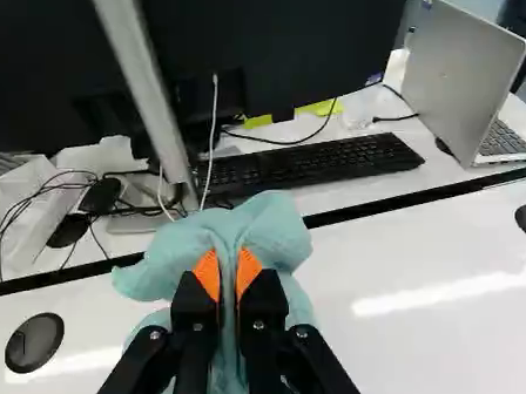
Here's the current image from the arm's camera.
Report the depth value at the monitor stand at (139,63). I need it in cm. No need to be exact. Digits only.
32
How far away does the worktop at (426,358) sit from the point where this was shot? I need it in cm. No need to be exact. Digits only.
34
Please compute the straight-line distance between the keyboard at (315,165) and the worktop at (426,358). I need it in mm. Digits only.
350
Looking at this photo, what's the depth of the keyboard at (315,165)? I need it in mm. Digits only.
549
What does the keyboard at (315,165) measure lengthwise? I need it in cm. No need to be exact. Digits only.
40
